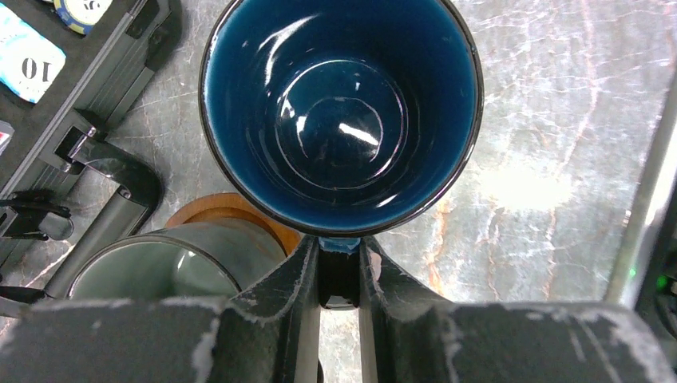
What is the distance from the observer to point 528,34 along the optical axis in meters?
0.222

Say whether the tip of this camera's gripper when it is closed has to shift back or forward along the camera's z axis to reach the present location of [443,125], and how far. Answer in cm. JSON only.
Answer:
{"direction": "back", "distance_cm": 1.9}

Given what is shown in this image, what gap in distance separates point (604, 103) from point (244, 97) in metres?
0.226

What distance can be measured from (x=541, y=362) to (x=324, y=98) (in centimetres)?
14.2

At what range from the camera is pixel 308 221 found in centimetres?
11.4

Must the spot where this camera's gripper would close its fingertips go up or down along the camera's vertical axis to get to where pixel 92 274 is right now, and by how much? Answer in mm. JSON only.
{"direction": "down", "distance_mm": 18}

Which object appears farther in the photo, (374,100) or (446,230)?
(446,230)

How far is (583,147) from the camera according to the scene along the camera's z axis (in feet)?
0.731

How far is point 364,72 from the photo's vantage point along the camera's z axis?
155 millimetres

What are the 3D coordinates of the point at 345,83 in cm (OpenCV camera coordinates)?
(0.1, -5.0, 15.6)

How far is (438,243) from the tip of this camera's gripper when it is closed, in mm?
108

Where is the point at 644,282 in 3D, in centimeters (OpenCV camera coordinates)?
(19.7, 5.9, 22.3)

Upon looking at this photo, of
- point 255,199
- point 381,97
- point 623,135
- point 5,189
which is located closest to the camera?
point 255,199

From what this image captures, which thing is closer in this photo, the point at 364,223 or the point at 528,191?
the point at 364,223

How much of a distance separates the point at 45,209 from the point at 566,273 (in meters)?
0.341

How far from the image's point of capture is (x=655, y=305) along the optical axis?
0.718 ft

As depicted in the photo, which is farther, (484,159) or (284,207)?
(484,159)

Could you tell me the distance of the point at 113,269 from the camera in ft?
0.539

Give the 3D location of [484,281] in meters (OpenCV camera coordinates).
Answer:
(0.095, 0.060, 0.232)

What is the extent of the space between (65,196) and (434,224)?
261 millimetres

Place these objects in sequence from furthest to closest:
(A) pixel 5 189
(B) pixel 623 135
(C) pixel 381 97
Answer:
(B) pixel 623 135 → (A) pixel 5 189 → (C) pixel 381 97

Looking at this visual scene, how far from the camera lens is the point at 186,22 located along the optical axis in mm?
239

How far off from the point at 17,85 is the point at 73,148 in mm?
52

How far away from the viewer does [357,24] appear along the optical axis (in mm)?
137

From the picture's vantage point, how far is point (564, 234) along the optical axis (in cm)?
22.7

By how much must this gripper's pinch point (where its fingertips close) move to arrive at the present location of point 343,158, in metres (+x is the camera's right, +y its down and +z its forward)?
(0.002, -0.035, 0.011)

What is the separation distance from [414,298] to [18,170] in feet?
0.789
